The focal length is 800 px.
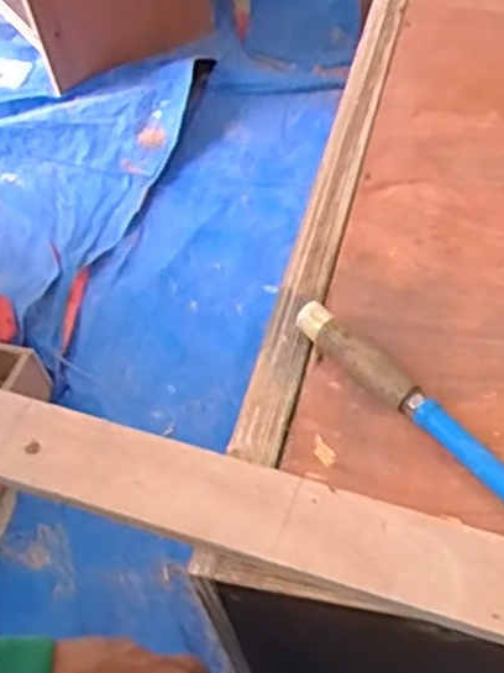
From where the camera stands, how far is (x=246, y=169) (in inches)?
50.24

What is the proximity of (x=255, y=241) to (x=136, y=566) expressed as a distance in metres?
0.52

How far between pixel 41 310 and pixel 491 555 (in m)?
0.79

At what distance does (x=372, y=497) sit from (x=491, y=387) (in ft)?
0.44

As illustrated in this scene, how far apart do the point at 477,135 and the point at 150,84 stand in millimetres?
720

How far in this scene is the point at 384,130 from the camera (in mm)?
792

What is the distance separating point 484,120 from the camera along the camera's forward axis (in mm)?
798

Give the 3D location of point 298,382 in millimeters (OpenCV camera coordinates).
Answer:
(37, 36, 630)

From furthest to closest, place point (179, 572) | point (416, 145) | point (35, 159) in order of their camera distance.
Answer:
point (35, 159), point (179, 572), point (416, 145)

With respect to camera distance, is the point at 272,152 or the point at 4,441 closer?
the point at 4,441

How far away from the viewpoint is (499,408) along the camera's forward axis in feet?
1.95

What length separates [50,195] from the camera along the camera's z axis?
1.31m

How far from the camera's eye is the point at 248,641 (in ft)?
1.96

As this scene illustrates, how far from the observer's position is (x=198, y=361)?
1.08 meters

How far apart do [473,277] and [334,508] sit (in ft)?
0.83

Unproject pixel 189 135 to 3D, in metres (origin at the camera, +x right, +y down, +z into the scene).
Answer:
(-0.095, -0.318, 1.317)

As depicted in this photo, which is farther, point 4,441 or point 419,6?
point 419,6

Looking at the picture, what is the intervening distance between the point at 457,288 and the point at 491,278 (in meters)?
0.03

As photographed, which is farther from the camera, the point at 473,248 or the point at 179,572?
the point at 179,572

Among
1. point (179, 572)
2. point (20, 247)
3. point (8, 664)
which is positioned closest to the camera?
point (8, 664)

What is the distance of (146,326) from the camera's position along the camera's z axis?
1.12 metres

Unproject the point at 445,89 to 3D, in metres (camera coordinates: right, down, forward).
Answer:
(0.201, -0.254, 0.826)

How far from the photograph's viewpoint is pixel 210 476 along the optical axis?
570 millimetres
